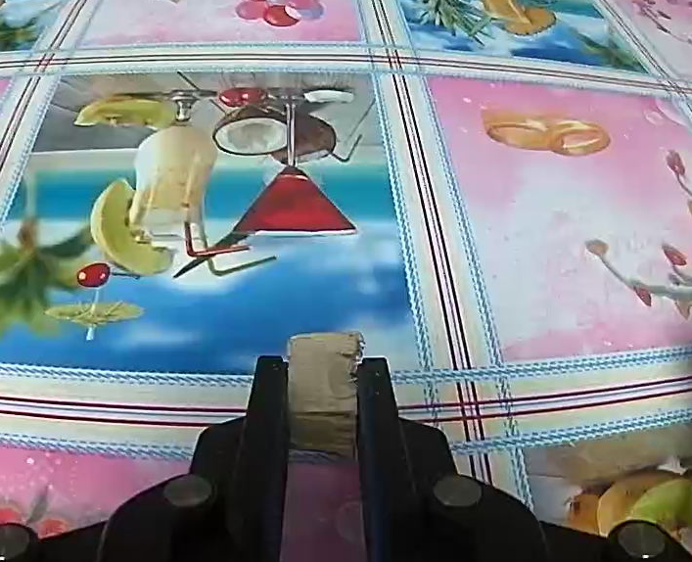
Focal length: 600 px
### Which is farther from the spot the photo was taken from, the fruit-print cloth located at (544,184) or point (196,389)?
the fruit-print cloth located at (544,184)

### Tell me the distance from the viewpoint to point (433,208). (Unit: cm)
17.6 centimeters

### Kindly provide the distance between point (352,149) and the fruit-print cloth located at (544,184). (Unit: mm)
64 millimeters

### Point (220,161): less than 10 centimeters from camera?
no

